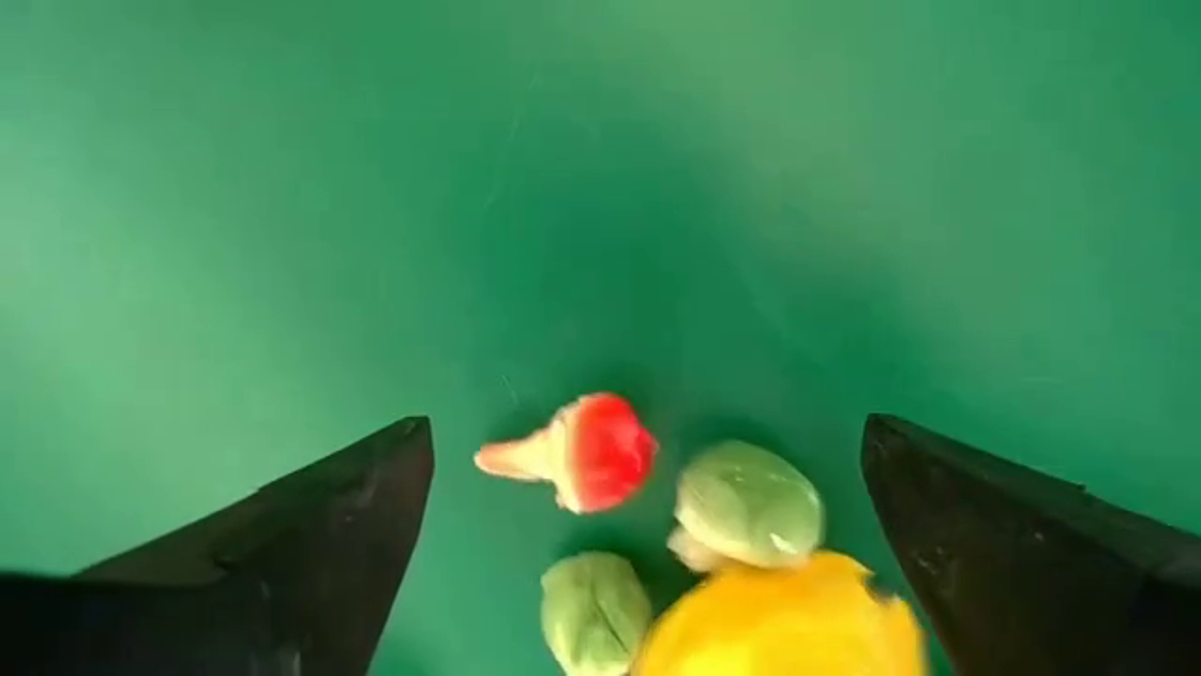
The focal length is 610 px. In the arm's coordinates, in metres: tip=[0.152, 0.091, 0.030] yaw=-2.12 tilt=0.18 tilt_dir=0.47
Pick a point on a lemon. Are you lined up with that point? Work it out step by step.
Lemon: at (789, 620)
Going straight down, the gripper lands at: (666, 383)
Offset right in the picture ≈ 0.024 m
Offset up in the picture ≈ -0.028 m
Picture right, in the arm's axes = (cos(yaw), sin(yaw)) = (cos(-2.12), sin(-2.12)) = (-0.522, -0.853)
Picture up, in the arm's axes = (-sin(yaw), cos(yaw)) = (0.853, -0.522)
Move = offset right · picture right + offset up · picture up = 0.024 · (-0.522, -0.853) + (-0.028) · (0.853, -0.522) = (-0.036, -0.006) m
Target = tip + move = (0.152, 0.091) + (-0.036, -0.006) = (0.116, 0.085) m
Distance to move = √((-0.036)² + (-0.006)²) = 0.036 m
Lined up (within 0.02 m)? 0.036 ≥ 0.02, so no
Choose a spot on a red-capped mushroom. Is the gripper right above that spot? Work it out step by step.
Red-capped mushroom: at (573, 451)
Going straight down, the gripper lands at: (666, 383)
Offset right in the picture ≈ -0.018 m
Offset up in the picture ≈ -0.009 m
Picture right, in the arm's axes = (cos(yaw), sin(yaw)) = (cos(-2.12), sin(-2.12)) = (-0.522, -0.853)
Picture up, in the arm's axes = (-sin(yaw), cos(yaw)) = (0.853, -0.522)
Move = offset right · picture right + offset up · picture up = -0.018 · (-0.522, -0.853) + (-0.009) · (0.853, -0.522) = (0.002, 0.020) m
Target = tip + move = (0.152, 0.091) + (0.002, 0.020) = (0.154, 0.111) m
Distance to move = √(0.002² + 0.020²) = 0.02010 m
Lined up (within 0.02 m)? 0.02010 ≥ 0.02, so no
